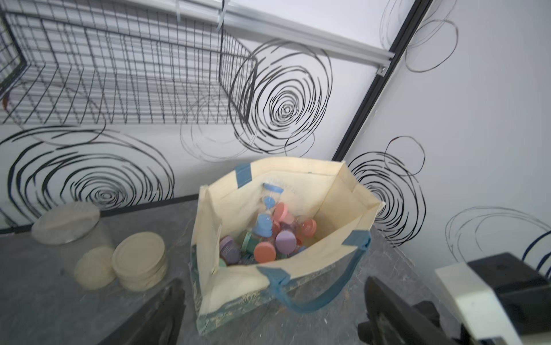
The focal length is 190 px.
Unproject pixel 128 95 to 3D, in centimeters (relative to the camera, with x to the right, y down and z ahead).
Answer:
(-28.1, -14.2, 37.2)

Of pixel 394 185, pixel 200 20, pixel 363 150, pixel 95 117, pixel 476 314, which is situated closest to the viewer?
pixel 476 314

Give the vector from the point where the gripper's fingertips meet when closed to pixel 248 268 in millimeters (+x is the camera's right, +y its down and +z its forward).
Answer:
(-29, 53, 131)

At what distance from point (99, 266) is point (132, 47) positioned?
13.78 inches

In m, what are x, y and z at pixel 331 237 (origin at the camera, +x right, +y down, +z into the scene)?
(0.115, 0.116, 0.380)

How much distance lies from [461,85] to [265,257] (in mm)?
610

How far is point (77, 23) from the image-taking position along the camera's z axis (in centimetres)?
27.3

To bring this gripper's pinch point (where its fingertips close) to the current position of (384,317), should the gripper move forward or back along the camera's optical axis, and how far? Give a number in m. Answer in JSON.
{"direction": "back", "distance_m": 0.017}

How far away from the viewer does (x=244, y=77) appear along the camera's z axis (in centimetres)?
44.8

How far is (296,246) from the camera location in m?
0.40

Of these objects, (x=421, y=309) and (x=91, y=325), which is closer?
(x=421, y=309)

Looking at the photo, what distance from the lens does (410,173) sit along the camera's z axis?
0.60 metres

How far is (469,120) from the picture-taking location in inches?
18.56

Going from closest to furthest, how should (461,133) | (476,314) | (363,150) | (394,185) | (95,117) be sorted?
(476,314)
(95,117)
(461,133)
(394,185)
(363,150)

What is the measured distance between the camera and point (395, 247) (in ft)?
2.19

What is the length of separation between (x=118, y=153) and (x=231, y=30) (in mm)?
347

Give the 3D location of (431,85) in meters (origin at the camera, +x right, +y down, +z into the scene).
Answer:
(0.433, -0.228, 0.528)

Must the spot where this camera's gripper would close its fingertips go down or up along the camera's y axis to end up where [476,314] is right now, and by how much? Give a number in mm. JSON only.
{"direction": "down", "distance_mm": 28}

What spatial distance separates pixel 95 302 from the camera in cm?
33.8

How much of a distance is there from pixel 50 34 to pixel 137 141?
0.20 metres

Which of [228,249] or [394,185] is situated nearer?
[228,249]

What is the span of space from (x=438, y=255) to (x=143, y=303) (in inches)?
29.55

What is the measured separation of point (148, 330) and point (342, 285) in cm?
36.4

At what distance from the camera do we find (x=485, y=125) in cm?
44.9

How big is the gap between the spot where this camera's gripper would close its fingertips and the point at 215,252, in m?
0.14

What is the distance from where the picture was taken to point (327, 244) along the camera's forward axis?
0.36 meters

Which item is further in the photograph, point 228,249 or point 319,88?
point 319,88
